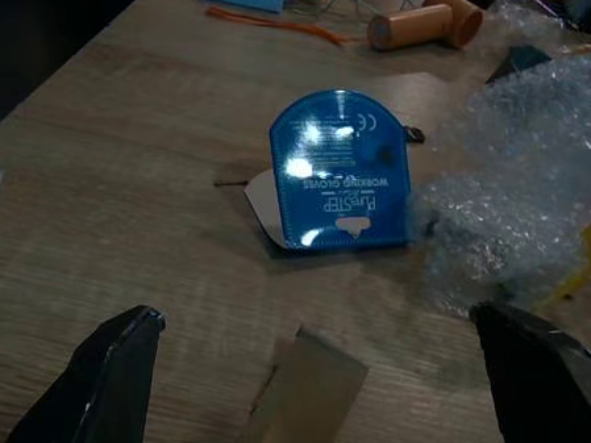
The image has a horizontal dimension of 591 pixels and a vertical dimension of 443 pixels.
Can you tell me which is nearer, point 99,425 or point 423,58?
point 99,425

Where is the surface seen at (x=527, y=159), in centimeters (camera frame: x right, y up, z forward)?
(10.8, 2.9, 25.6)

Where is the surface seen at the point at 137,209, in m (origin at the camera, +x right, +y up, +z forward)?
(-0.073, 0.005, 0.250)

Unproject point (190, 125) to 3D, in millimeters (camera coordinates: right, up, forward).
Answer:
(-62, 57, 322)

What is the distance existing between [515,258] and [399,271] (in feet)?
0.163

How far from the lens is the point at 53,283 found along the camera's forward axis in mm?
205

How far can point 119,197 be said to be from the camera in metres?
0.254

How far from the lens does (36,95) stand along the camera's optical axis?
1.051 feet

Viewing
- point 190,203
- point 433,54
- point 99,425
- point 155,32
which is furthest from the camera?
point 433,54

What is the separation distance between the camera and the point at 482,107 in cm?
27.3

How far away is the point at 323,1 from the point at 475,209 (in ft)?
1.340

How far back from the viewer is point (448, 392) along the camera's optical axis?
0.662 feet

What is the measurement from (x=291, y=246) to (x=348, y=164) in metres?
0.051

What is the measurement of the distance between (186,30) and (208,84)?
10.2 cm

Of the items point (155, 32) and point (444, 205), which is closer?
point (444, 205)

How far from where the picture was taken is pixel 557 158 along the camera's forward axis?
10.05 inches

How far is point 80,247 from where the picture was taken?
8.79 inches

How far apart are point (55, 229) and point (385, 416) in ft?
0.509

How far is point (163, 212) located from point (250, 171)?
61mm

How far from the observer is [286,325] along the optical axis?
212 millimetres

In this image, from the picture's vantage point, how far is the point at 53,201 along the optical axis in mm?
243

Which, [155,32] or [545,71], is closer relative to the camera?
[545,71]

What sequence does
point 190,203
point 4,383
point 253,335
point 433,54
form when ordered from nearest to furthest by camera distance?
point 4,383, point 253,335, point 190,203, point 433,54
